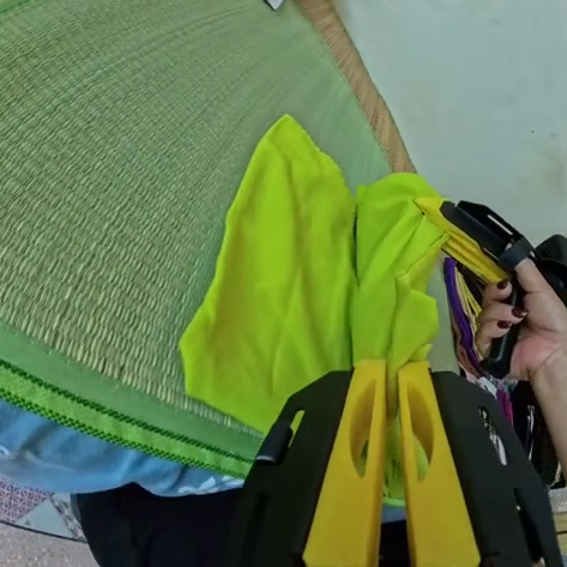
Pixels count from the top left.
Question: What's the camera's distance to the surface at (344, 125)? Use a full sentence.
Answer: The surface at (344, 125) lies at roughly 24.9 in from the camera.

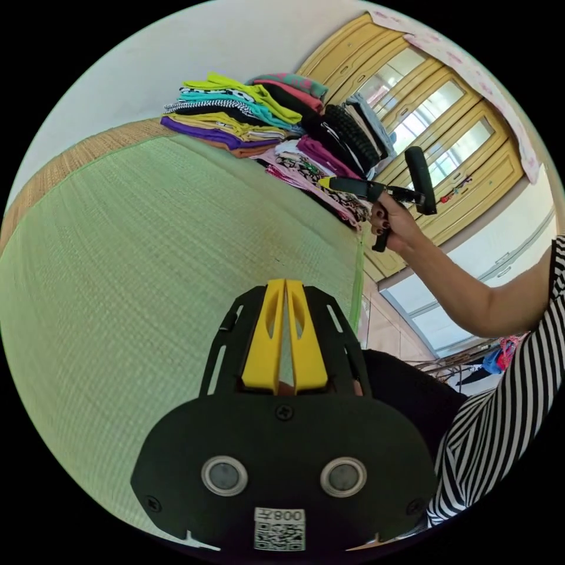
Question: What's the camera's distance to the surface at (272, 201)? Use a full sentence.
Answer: The surface at (272, 201) lies at roughly 16.8 in from the camera.

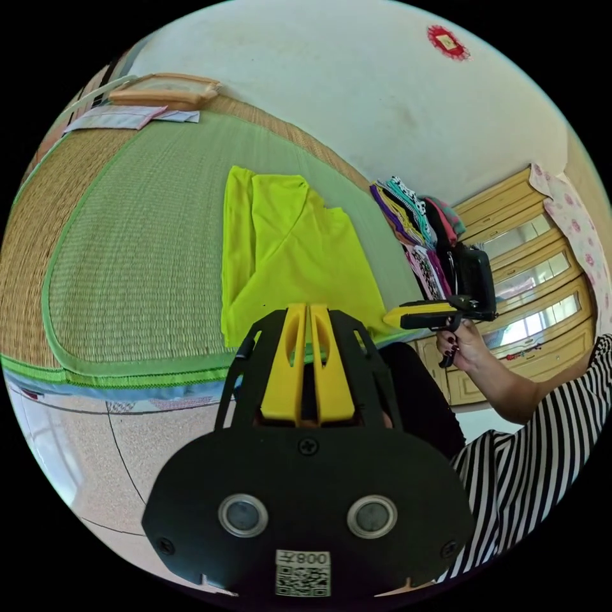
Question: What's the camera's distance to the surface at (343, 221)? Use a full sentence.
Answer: The surface at (343, 221) lies at roughly 18.0 in from the camera.

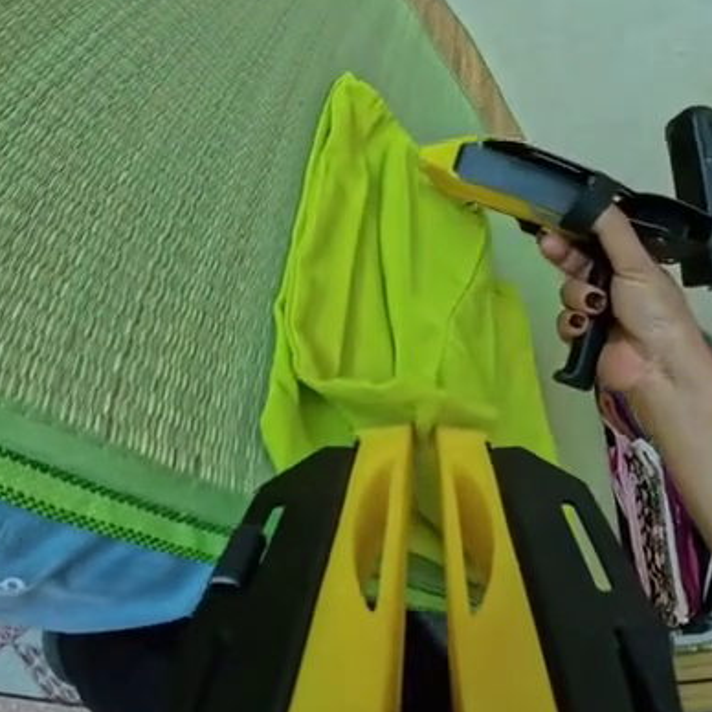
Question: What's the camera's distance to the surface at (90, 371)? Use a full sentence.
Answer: The surface at (90, 371) lies at roughly 6.7 in from the camera.

